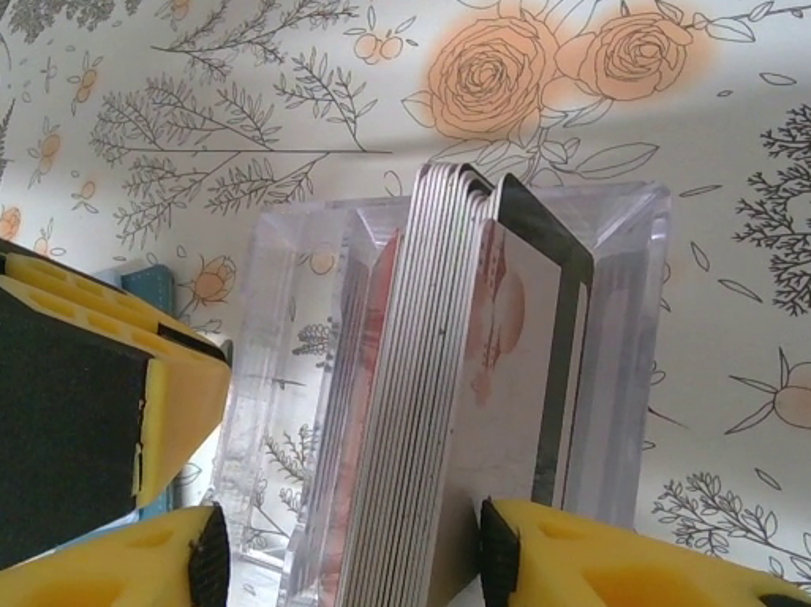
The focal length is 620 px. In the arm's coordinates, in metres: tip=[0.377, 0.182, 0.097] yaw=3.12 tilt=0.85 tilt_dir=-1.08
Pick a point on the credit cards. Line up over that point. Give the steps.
Credit cards: at (452, 392)
Going straight down, the gripper lands at: (353, 531)
Gap right in the image: about 0.017 m
Gap up in the image: about 0.019 m
Image right, in the arm's axes = (cos(yaw), sin(yaw)) = (cos(3.12), sin(3.12)) = (-1.000, 0.022)
Image up, in the arm's axes = (-sin(yaw), cos(yaw)) = (-0.022, -1.000)
Move = gap right * image right + gap up * image up = 0.017 * (-1.000, 0.022) + 0.019 * (-0.022, -1.000) = (-0.017, -0.019) m
Goal = tip + move = (0.377, 0.182) + (-0.017, -0.019) = (0.360, 0.163) m
Length of the move = sqrt((-0.017)^2 + (-0.019)^2) = 0.025 m
Lined up already (within 0.02 m)? 0.025 >= 0.02, so no
